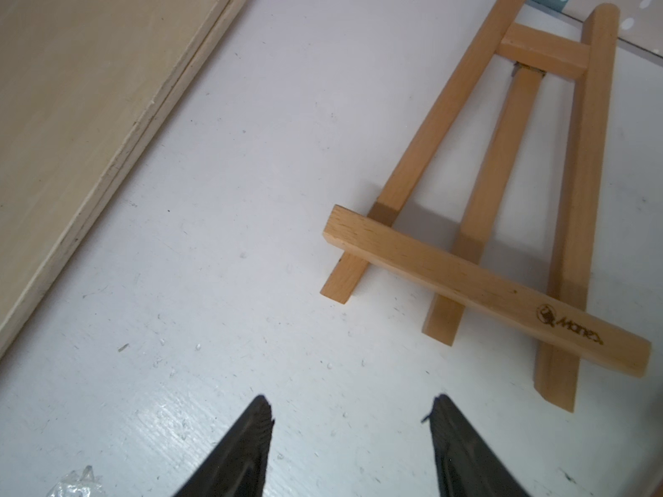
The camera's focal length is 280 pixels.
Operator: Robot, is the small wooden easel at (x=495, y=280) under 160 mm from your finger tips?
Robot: Yes.
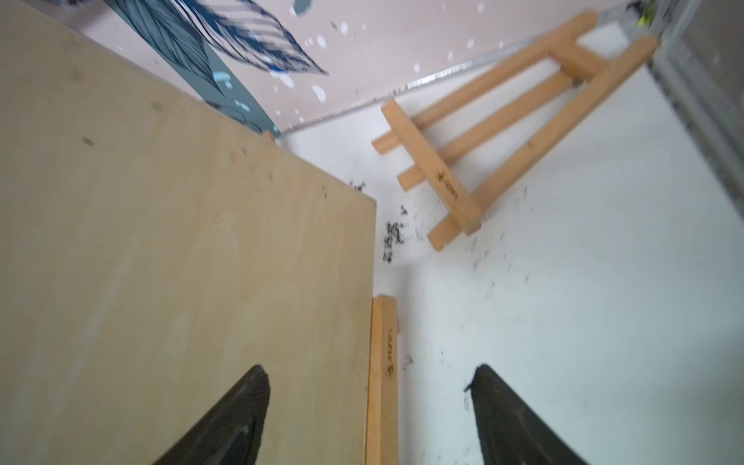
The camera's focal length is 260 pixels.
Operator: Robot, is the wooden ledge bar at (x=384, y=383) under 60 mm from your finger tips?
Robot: No.
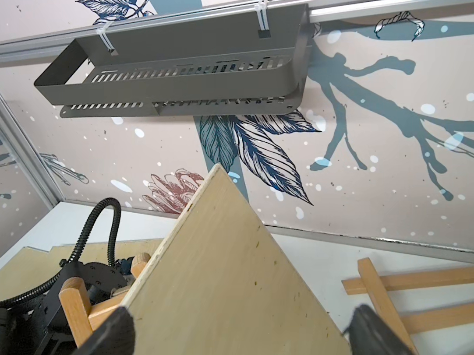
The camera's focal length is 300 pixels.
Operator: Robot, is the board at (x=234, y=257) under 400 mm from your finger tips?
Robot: Yes.
